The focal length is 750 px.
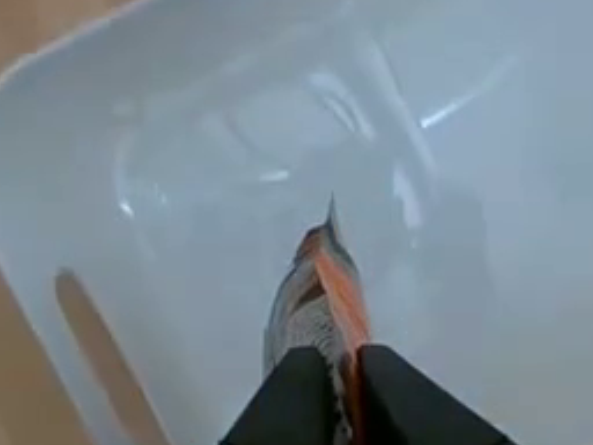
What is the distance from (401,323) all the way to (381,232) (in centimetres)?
2.8

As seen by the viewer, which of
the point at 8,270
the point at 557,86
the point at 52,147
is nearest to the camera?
the point at 8,270

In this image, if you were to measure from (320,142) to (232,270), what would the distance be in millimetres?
46

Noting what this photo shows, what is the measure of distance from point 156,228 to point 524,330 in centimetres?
11.3

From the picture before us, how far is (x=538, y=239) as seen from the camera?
221 mm

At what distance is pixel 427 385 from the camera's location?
91 mm

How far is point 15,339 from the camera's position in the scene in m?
0.23

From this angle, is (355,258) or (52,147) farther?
(355,258)

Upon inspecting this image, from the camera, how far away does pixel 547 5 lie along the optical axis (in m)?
0.22

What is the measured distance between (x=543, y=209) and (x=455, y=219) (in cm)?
2.5

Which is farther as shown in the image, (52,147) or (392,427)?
(52,147)

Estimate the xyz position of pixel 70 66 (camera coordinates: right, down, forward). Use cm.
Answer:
(-4.9, -3.4, 16.0)

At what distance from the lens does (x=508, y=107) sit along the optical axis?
0.22m

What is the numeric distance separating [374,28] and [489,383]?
10.9 cm

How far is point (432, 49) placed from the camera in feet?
0.72

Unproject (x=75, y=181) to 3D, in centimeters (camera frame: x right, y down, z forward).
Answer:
(-6.5, -1.2, 21.8)

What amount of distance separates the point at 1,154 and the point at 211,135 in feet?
0.24

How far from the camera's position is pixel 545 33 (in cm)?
21.7

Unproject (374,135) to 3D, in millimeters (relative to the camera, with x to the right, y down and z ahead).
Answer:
(22, -25, 221)

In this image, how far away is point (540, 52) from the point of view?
21.8 cm

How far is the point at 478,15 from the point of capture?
0.712 feet

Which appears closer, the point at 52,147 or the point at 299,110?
the point at 52,147

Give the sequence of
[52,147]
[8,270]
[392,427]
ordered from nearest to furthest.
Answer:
[392,427] < [8,270] < [52,147]
